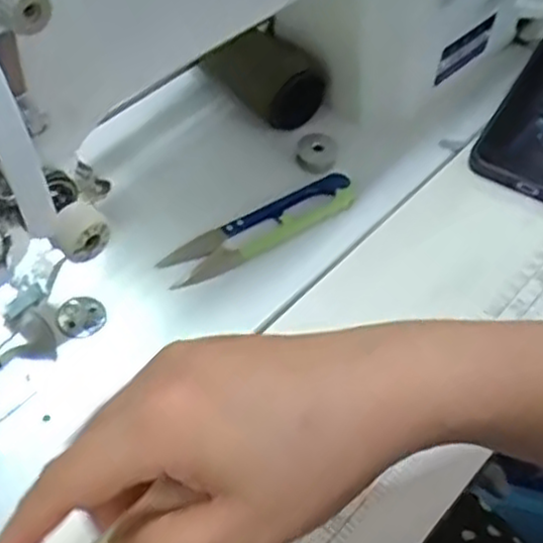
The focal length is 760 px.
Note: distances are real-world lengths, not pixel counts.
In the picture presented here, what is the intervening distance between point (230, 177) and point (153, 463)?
25.0 cm

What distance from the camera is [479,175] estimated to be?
1.481ft

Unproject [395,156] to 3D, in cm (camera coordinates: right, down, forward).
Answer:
(7.4, -6.8, 45.3)

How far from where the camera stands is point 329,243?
0.439 meters

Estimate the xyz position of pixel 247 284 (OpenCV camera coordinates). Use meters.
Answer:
(-0.013, 0.007, 0.419)

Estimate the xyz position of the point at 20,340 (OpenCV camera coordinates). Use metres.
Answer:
(-0.124, 0.034, 0.376)

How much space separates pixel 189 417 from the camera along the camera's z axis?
0.787ft

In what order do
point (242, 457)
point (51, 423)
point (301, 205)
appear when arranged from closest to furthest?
point (242, 457) < point (51, 423) < point (301, 205)

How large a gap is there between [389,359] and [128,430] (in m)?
0.087

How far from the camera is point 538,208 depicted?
43.4 cm

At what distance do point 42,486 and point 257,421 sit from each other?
0.261 ft

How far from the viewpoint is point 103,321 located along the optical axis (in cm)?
38.9

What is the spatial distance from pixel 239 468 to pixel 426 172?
274 mm

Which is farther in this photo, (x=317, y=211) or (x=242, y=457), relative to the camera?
(x=317, y=211)

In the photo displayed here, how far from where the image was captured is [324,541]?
321mm

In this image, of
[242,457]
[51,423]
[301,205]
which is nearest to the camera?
[242,457]

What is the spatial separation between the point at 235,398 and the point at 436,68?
0.973 feet

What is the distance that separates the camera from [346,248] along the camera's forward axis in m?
0.443

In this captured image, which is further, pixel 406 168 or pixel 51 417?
pixel 406 168

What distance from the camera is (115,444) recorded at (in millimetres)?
246

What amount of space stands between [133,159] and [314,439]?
0.934ft

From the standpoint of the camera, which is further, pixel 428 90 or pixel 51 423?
pixel 428 90

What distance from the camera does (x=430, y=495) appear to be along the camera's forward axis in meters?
0.316
